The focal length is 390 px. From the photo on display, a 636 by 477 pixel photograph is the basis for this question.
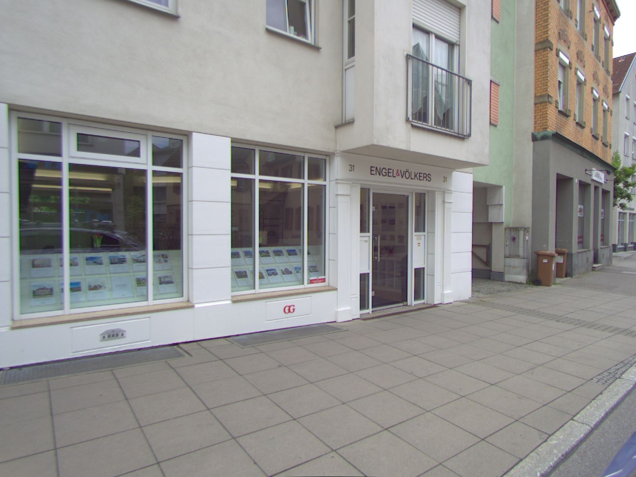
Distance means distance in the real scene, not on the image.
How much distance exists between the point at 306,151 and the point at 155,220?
2442mm

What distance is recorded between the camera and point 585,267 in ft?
44.5

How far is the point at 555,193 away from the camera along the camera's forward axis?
13.1 meters

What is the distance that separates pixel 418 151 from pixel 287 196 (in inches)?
281

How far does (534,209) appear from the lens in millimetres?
11155

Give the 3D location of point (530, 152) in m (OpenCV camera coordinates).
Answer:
(6.18, -2.42, 11.21)

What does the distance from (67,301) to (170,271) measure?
4.09ft

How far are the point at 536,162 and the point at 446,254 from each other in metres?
5.41

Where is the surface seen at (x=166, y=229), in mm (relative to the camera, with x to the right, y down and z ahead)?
(-1872, -101, 4956)

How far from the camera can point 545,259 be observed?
10.5 meters

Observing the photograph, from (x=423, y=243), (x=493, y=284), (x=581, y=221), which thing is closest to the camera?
(x=423, y=243)

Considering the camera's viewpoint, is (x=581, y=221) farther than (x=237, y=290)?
Yes

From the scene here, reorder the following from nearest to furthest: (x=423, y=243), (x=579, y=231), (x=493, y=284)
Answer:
1. (x=423, y=243)
2. (x=493, y=284)
3. (x=579, y=231)

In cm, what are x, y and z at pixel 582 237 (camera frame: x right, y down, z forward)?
(992, -3, 1441)

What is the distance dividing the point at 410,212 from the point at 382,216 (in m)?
0.85

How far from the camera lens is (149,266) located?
485cm

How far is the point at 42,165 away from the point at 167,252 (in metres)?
1.78

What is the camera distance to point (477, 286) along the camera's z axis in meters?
9.86

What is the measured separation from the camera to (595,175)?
14336 mm

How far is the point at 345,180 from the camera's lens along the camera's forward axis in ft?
20.6

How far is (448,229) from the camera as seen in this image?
789 cm

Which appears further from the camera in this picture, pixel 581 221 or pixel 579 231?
pixel 581 221

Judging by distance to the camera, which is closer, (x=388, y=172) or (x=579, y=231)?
(x=388, y=172)
